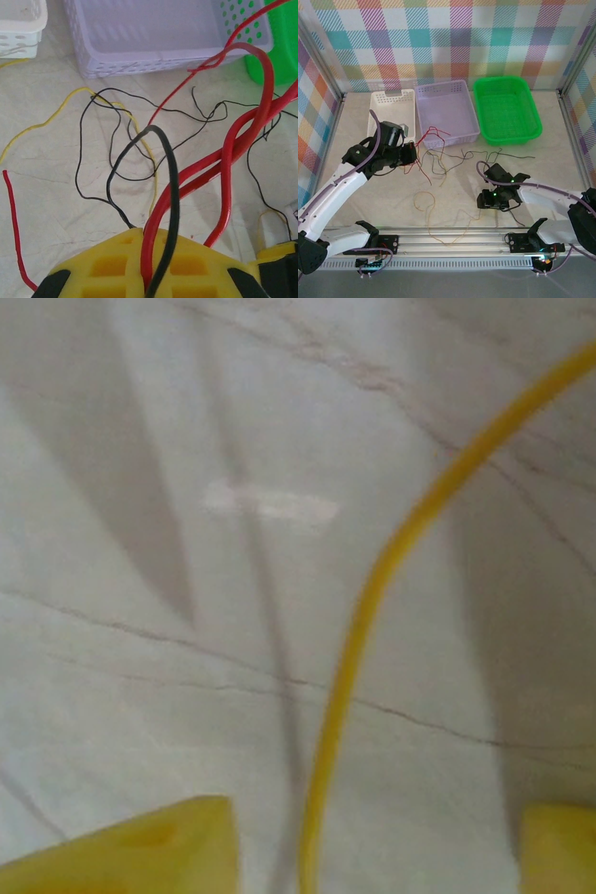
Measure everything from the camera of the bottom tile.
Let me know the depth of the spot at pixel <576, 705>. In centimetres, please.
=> Looks like 7.9 centimetres.
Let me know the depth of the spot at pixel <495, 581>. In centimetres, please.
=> Looks like 7.7 centimetres.
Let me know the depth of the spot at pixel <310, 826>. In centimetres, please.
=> Looks like 10.7 centimetres.
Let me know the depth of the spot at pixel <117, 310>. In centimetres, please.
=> Looks like 8.3 centimetres.
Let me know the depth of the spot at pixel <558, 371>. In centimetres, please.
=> Looks like 6.5 centimetres.
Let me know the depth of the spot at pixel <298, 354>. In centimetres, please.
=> Looks like 7.6 centimetres.
